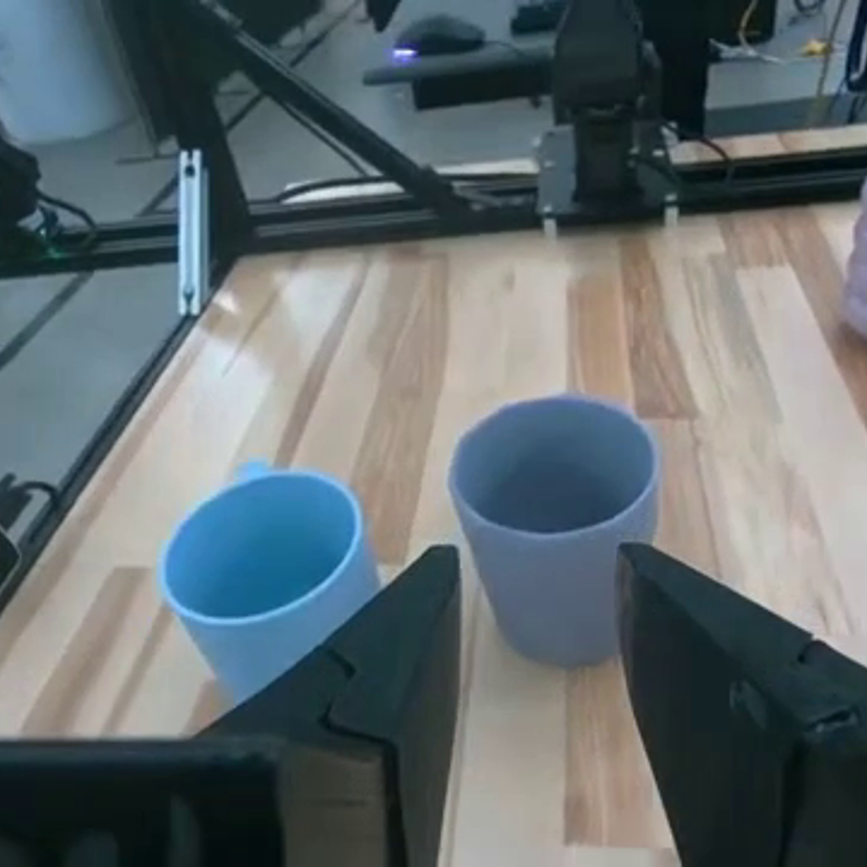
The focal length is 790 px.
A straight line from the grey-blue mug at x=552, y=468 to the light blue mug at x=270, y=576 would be 148 mm long.
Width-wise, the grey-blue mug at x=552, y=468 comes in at 76 mm.
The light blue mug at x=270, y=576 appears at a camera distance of 386 mm.
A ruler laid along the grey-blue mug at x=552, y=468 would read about 121 mm.
